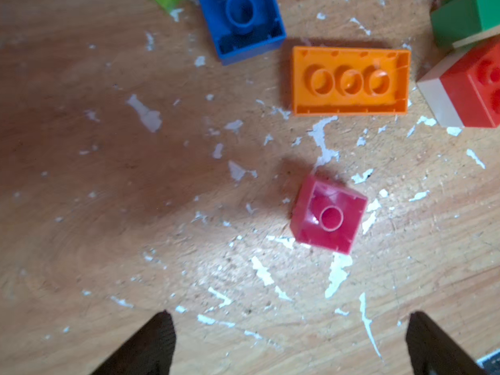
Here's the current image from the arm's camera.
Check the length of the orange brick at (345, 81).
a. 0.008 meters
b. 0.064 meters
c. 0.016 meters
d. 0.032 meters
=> b
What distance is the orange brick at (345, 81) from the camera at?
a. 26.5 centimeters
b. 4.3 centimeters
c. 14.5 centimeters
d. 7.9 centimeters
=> c
